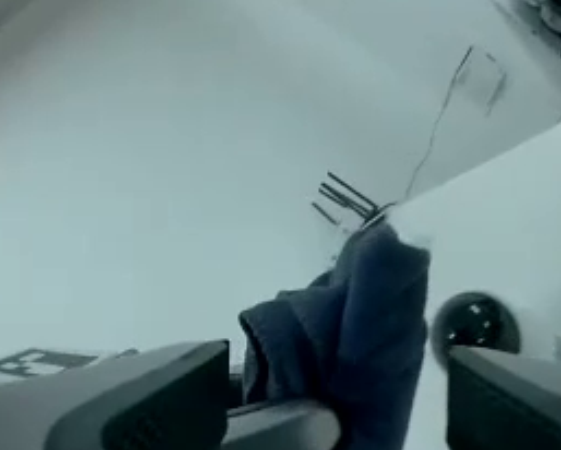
The distance from the camera to the cloth at (363, 350) is 0.115 m.
The straight-line distance between the cloth at (363, 350) and the spot at (138, 245) is 1.158 m.
Comparing how far the spot at (145, 66) and the spot at (507, 197) are from the camera, the nearer is the spot at (507, 197).
From the viewpoint of this photo, the spot at (88, 271) is 1.114 m away.
The estimated depth of the spot at (138, 245) from the camera is 1.146 m.
The spot at (457, 121) is at a depth of 1.105 m.
By my estimate, the spot at (470, 31) is 1.203 m from the camera.
The spot at (88, 271) and the spot at (145, 66) are 0.832 m apart.
